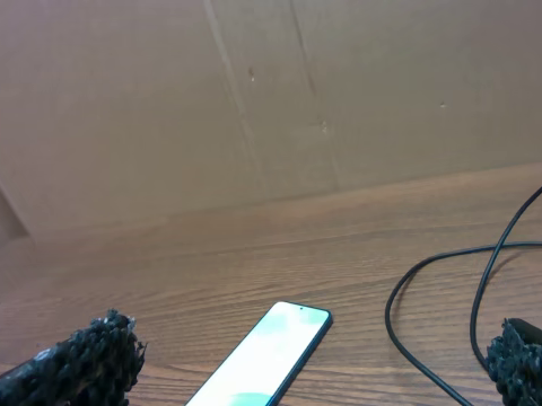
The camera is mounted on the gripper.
Lining up the fingers on the phone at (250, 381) means moving them 6.4 cm left and 20.3 cm down.
